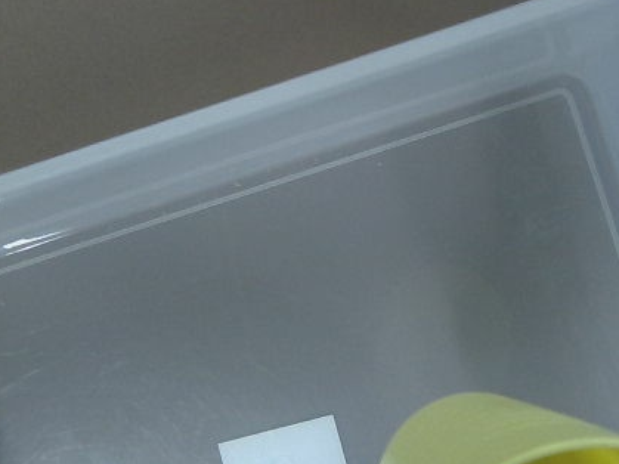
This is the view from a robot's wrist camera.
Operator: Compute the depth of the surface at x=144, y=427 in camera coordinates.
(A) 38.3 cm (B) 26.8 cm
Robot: B
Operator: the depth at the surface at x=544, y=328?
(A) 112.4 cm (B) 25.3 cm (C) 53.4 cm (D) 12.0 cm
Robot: B
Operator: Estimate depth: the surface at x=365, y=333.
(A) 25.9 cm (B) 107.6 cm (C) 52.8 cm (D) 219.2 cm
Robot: A
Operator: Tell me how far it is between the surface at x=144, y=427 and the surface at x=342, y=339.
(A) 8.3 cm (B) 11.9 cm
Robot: A
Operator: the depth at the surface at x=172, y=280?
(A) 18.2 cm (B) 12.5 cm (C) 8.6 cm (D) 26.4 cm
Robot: D
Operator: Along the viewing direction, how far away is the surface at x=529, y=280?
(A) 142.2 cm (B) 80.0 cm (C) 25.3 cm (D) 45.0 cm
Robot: C
